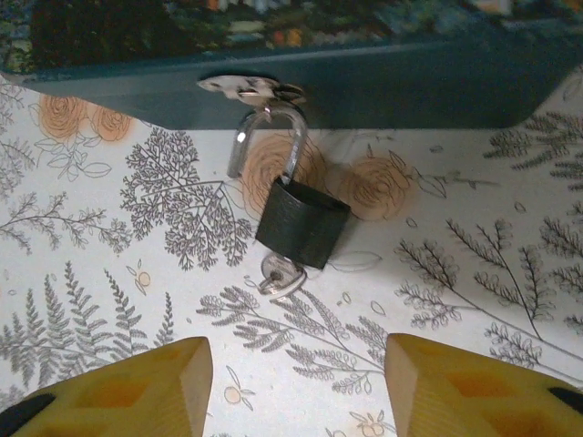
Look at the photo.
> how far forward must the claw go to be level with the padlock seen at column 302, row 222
5.0 cm.
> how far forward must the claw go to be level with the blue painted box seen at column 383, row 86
3.1 cm.
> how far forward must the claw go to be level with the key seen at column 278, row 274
6.4 cm.
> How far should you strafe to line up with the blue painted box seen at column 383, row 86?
2.3 cm to the right or so.
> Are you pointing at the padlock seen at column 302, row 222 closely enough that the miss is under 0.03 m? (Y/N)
Y
